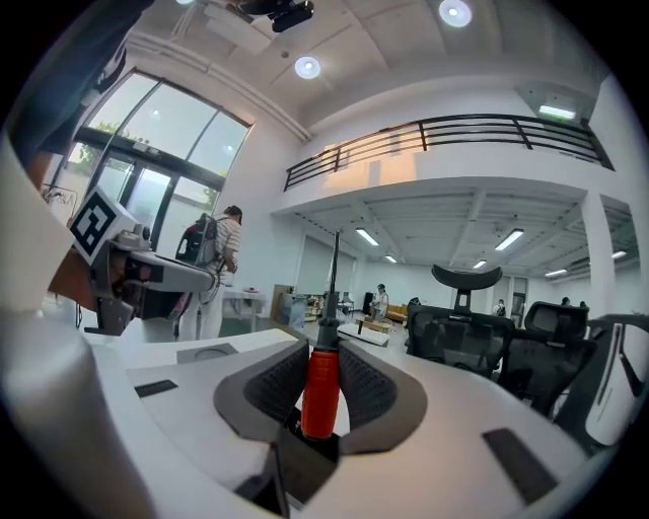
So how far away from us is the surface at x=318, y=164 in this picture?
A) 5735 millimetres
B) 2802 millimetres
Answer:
B) 2802 millimetres
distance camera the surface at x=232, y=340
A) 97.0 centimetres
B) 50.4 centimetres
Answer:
B) 50.4 centimetres
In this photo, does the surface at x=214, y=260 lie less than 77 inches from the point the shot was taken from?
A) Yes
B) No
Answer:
A) Yes
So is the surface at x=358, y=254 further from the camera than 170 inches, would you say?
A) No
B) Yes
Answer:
B) Yes
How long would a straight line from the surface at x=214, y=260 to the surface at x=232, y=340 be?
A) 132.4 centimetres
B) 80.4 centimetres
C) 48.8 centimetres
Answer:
B) 80.4 centimetres
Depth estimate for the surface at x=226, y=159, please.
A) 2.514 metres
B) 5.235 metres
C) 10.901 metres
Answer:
A) 2.514 metres
